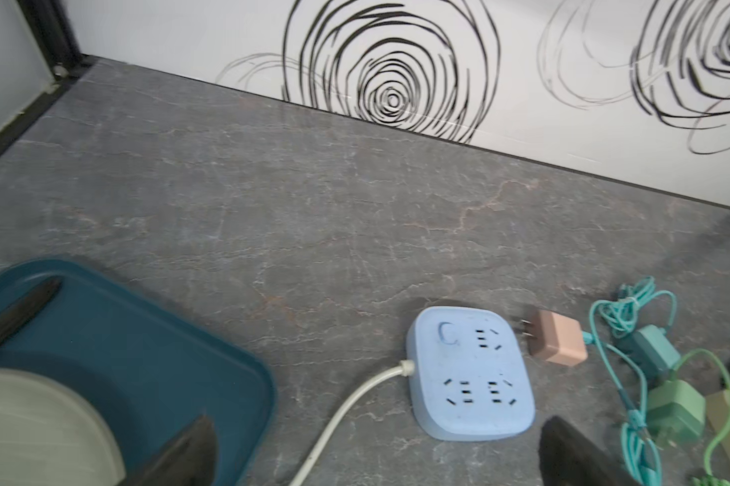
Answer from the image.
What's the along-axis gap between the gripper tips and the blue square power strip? Counting only the direction the gripper points, the blue square power strip is ahead of the jaw tips by 13.2 centimeters.
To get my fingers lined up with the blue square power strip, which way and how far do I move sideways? Centering the tool tip on the blue square power strip calls for a sideways translation of 7.2 centimeters right.
